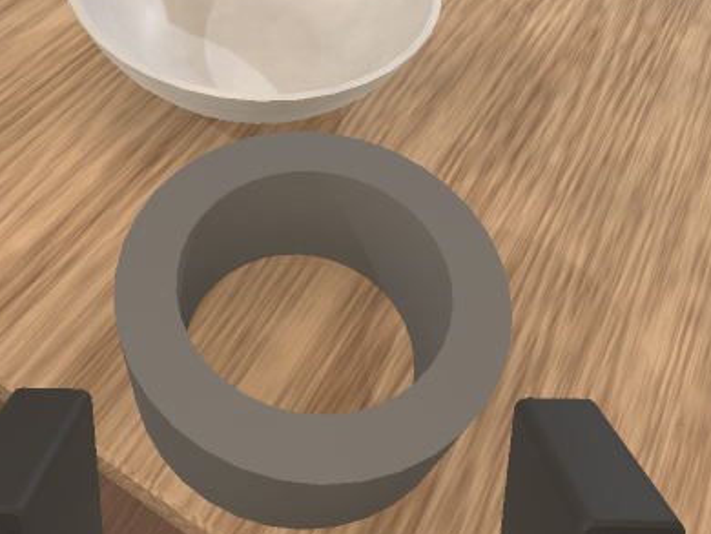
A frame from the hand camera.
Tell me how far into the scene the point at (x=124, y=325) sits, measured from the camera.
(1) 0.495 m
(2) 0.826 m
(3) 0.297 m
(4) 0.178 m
(4) 0.178 m
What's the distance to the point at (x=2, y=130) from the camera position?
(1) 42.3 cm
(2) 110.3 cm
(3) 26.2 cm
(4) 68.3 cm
(3) 26.2 cm
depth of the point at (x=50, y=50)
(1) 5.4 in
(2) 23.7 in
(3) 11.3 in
(3) 11.3 in
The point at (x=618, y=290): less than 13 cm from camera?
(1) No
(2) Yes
(1) No
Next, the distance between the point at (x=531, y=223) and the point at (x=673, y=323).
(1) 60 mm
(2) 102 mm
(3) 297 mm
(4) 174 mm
(1) 60 mm
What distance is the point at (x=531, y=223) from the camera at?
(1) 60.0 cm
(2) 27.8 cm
(2) 27.8 cm
